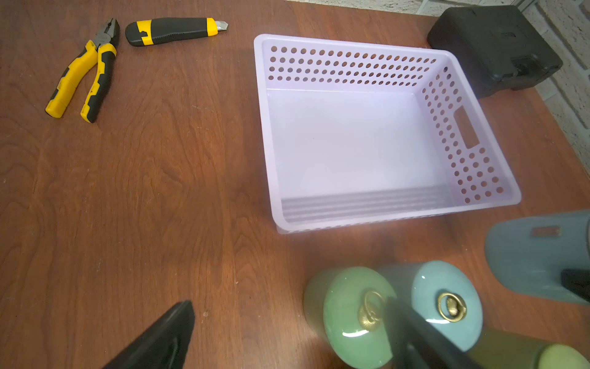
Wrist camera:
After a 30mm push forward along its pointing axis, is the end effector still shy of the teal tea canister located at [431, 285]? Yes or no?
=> Yes
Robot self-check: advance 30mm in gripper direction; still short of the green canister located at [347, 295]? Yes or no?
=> Yes
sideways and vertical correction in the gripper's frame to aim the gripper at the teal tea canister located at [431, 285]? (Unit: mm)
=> Right 139mm / down 83mm
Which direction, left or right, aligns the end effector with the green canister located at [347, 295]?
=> Right
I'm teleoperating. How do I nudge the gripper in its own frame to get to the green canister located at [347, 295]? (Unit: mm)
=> Right 51mm / down 75mm / forward 63mm
